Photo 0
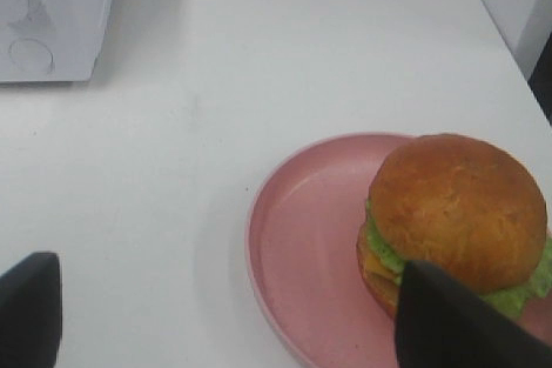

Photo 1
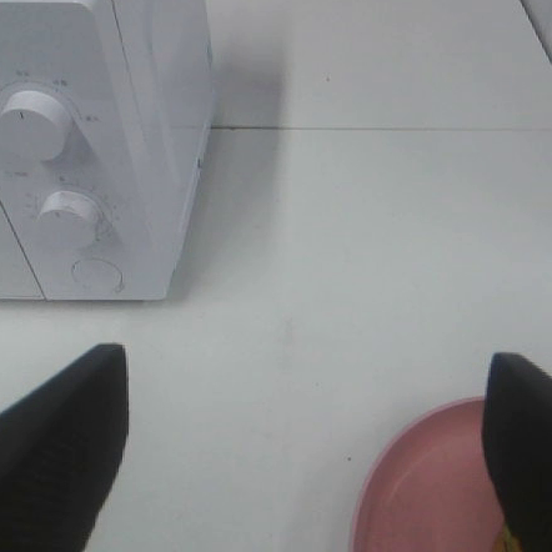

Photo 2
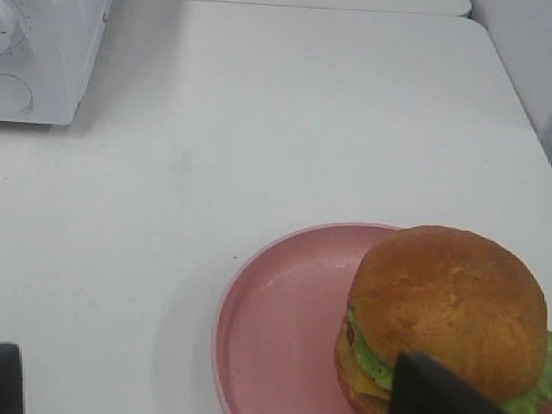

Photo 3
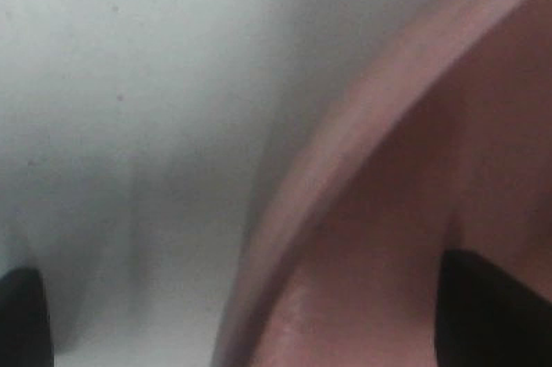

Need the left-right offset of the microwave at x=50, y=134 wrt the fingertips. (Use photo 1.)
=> Left by 13.8 centimeters
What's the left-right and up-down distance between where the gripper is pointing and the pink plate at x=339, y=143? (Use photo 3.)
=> Right by 1.7 centimeters, up by 3.2 centimeters
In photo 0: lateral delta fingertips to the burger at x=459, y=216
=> Right by 12.1 centimeters
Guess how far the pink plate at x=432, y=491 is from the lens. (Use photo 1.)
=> 38.4 centimeters
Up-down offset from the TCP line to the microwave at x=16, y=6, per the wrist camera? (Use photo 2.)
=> Up by 5.6 centimeters
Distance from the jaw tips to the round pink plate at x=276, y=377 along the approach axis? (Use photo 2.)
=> 22.6 centimeters
